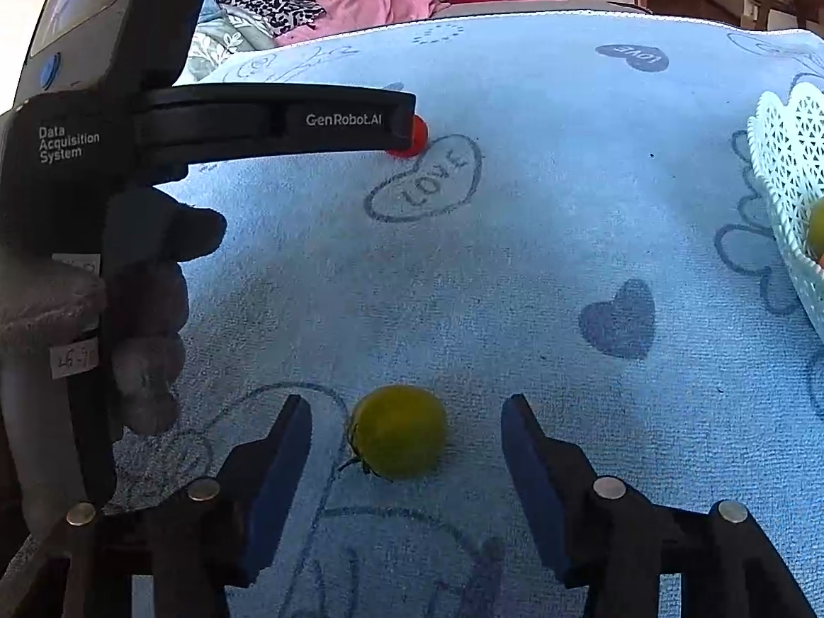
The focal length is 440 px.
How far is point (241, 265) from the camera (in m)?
0.22
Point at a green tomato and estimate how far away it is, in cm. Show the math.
Pixel: (399, 431)
Edge pixels: (347, 437), (447, 427)
Span in pixels = √((447 - 347)² + (437 - 427)²) = 100 px
Physical span ≈ 3.0 cm
Distance from the camera = focal length × physical span / span in pixels = 440 × 3.0 / 100 = 13.2 cm
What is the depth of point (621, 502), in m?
0.07
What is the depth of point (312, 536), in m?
0.13
